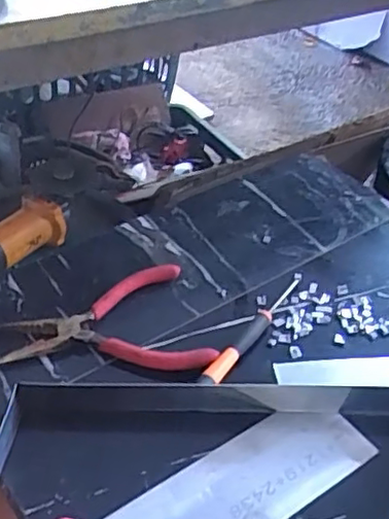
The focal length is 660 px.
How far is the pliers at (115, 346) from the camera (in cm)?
48.4
